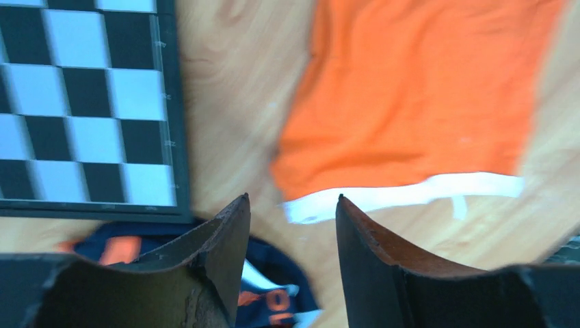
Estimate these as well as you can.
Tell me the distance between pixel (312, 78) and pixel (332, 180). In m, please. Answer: 0.083 m.
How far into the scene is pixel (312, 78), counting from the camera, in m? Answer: 0.221 m.
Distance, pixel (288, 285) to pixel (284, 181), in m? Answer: 0.090 m.
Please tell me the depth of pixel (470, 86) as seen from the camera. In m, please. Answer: 0.223 m.
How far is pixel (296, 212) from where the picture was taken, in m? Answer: 0.244 m.
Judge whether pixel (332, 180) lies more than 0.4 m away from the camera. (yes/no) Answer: No.
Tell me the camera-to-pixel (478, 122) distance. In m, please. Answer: 0.233 m.
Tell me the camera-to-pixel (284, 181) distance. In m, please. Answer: 0.247 m.
